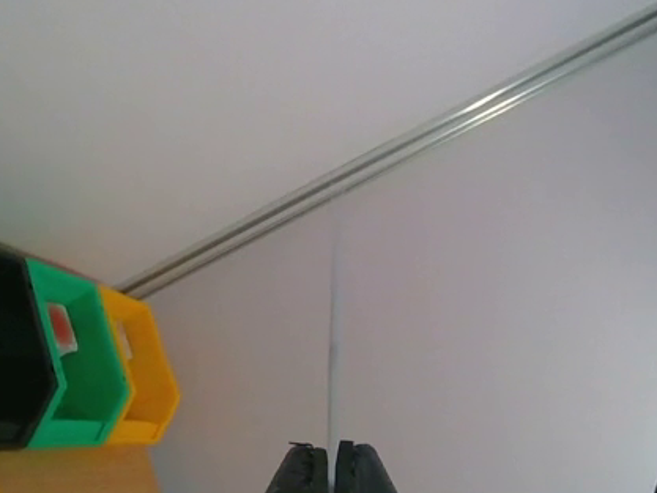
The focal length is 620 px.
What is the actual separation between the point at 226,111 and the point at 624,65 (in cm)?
56.0

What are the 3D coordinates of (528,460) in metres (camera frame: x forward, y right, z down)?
(0.733, 0.240, 0.258)

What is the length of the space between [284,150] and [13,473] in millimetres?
460

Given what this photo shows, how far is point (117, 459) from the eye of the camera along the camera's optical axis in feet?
2.39

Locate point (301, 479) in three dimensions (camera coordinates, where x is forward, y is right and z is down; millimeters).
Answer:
(77, -3, 30)

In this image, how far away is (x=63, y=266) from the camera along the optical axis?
2.622 feet

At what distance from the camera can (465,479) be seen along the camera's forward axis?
0.74 meters

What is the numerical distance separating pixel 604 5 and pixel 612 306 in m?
0.38

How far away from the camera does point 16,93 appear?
1.729 feet

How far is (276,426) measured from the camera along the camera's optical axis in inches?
32.09

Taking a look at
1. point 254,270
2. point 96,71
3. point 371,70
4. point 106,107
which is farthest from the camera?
point 254,270

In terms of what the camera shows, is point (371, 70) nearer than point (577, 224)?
Yes

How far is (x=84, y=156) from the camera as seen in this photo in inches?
24.88

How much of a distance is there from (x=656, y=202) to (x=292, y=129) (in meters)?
0.47

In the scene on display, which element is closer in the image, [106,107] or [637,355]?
[106,107]

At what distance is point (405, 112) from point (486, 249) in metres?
0.21

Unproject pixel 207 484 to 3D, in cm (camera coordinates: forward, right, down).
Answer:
(81.1, -16.2, 31.7)

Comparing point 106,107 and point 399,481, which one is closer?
point 106,107

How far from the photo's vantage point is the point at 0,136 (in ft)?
1.84

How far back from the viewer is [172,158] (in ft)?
2.28

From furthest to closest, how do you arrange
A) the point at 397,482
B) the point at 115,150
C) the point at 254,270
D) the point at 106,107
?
the point at 254,270 > the point at 397,482 > the point at 115,150 > the point at 106,107

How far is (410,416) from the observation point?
0.78 m

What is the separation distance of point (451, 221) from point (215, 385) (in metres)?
0.40
